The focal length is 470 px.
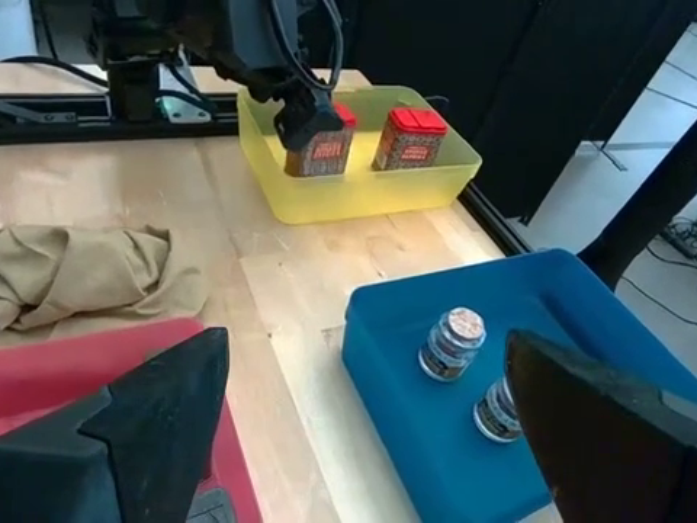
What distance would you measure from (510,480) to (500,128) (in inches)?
55.63

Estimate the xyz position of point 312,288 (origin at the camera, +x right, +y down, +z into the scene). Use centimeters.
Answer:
(-3.5, 2.5, 44.5)

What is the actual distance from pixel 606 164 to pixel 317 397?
276.1cm

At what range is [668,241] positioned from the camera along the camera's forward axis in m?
2.245

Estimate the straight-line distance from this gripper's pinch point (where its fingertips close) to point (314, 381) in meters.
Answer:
0.280

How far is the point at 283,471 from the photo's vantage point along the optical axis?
1.056ft

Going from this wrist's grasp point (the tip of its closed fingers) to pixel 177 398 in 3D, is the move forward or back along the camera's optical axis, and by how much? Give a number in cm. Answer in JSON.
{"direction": "back", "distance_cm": 3.5}

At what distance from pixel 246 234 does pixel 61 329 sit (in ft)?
0.664

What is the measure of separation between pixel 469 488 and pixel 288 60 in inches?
13.56

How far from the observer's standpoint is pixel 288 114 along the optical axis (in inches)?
16.26

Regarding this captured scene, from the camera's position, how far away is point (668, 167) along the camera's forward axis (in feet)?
4.930

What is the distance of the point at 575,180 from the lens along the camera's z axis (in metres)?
2.444

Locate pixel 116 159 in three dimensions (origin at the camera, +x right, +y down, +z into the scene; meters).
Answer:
(-0.258, -0.114, 0.504)

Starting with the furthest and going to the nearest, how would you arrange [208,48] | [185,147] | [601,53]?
[601,53] → [185,147] → [208,48]

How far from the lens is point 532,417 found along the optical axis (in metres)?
0.095

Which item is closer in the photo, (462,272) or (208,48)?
(208,48)

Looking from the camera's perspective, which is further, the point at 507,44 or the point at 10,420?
the point at 507,44

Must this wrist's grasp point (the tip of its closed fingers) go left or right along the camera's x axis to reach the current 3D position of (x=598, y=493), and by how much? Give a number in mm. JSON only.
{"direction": "right", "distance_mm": 36}

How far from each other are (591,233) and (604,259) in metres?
0.478

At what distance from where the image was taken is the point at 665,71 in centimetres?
395.1

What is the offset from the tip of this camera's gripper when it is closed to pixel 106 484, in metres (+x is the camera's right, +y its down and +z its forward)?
(-0.033, 0.008, -0.054)

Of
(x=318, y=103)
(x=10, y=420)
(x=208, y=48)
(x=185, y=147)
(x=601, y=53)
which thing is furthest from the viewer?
(x=601, y=53)

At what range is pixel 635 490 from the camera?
6.9cm

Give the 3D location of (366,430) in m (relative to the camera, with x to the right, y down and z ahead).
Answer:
(0.013, 0.129, 0.358)

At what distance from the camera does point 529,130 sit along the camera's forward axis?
5.364ft

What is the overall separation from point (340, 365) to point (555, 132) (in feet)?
5.207
